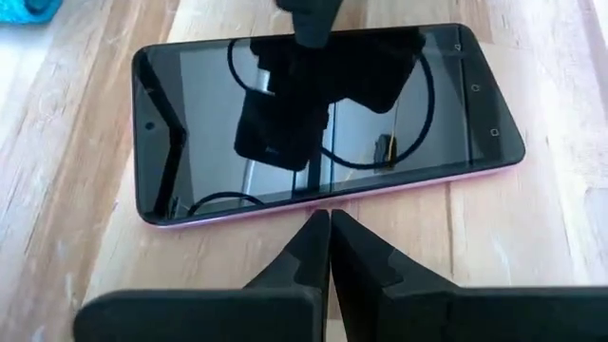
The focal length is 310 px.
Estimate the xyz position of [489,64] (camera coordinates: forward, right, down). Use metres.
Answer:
(0.150, 0.092, -0.052)

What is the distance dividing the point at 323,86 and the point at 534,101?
103 millimetres

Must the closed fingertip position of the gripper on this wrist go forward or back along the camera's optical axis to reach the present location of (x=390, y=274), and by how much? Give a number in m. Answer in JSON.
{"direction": "back", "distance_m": 0.047}

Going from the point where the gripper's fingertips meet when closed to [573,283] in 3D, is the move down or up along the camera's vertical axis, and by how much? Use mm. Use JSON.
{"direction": "down", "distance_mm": 25}

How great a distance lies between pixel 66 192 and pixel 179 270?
4.9cm

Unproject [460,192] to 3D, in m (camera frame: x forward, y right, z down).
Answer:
(0.124, 0.064, 0.009)

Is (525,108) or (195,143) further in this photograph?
(525,108)

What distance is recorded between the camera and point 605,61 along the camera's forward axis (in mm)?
160

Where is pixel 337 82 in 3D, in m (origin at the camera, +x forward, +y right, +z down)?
(0.129, 0.015, -0.037)

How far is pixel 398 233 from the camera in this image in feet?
0.380

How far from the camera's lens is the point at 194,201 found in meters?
0.107

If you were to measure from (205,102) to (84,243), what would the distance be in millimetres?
65

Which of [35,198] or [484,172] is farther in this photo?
[484,172]

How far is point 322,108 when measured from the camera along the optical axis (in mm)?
124

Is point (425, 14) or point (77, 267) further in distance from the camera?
point (425, 14)

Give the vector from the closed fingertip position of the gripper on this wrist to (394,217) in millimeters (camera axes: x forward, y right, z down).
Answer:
(9, 25, -1)

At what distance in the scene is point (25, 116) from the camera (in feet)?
0.379

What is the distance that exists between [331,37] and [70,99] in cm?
10.9

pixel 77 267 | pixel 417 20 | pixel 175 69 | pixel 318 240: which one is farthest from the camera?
pixel 417 20

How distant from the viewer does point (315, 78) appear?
12.8 cm

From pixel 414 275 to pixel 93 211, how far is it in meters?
0.106

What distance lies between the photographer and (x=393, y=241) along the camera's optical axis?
0.114 meters

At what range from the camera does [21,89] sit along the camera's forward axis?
11.9cm

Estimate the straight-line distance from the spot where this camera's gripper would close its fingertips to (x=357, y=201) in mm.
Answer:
16

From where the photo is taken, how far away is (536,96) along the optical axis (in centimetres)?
14.6

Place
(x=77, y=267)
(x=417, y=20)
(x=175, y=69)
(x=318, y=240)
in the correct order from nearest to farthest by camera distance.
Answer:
(x=318, y=240)
(x=77, y=267)
(x=175, y=69)
(x=417, y=20)

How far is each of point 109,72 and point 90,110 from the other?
1.8 cm
